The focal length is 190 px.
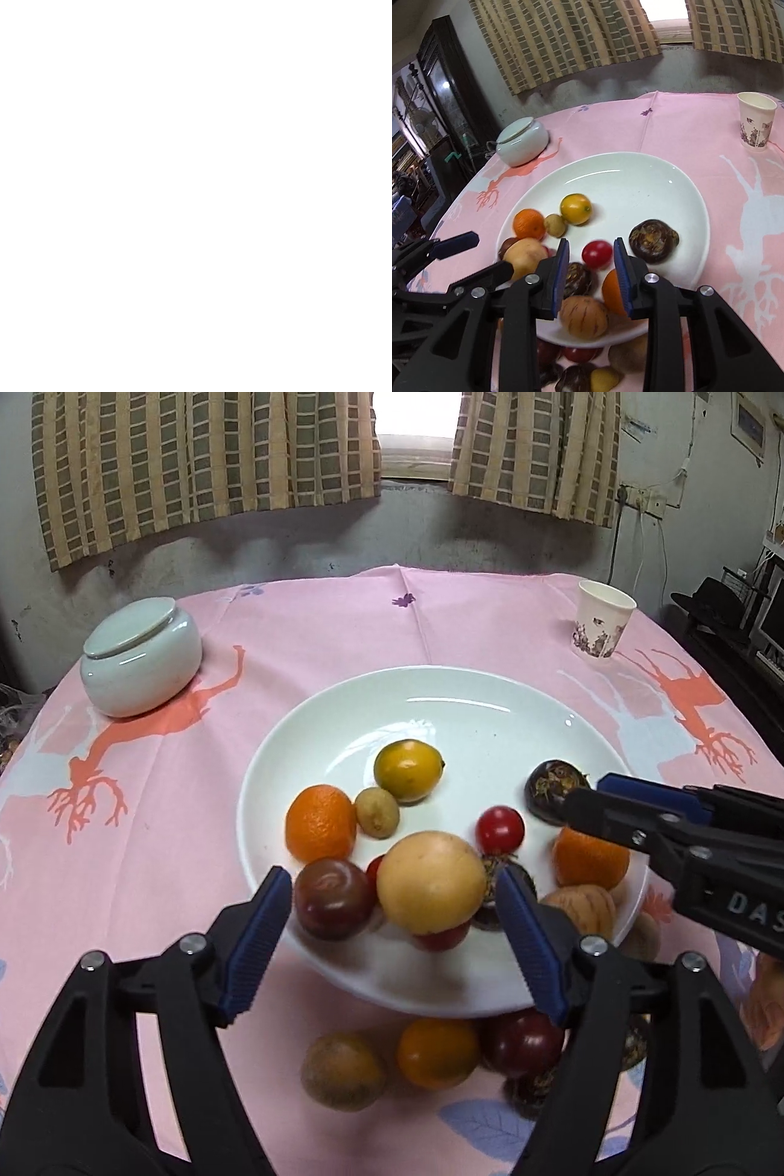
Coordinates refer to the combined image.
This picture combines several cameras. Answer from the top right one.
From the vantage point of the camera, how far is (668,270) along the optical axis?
0.508 ft

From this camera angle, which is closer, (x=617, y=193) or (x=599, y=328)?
(x=599, y=328)

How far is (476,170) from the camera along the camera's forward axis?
146.6cm

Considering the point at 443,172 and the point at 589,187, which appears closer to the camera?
the point at 589,187

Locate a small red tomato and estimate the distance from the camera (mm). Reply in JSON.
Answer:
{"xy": [596, 254], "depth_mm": 173}

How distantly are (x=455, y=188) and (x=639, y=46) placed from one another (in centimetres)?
198.2

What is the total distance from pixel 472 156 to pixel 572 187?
1.513m

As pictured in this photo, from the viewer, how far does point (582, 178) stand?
286 millimetres

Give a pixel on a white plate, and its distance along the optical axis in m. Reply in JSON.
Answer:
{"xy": [625, 172], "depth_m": 0.259}

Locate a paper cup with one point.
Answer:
[756, 121]

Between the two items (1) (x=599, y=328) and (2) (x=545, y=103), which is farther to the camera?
(2) (x=545, y=103)

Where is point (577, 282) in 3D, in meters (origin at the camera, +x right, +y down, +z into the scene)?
(-0.010, 0.079, 0.156)

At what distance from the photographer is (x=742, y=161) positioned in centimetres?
20.0

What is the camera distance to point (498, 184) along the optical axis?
1.329ft

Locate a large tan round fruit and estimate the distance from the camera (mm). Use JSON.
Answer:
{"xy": [524, 257], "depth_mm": 149}

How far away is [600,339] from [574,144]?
354 millimetres

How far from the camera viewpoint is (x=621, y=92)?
0.860 m

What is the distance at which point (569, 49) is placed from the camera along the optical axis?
2.150 feet

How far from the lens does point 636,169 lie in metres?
0.250

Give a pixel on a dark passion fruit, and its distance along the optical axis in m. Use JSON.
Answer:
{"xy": [653, 237], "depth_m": 0.159}

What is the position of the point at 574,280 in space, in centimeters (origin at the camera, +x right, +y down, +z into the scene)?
(-1.3, 7.8, 15.9)

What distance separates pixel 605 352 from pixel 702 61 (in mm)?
1004
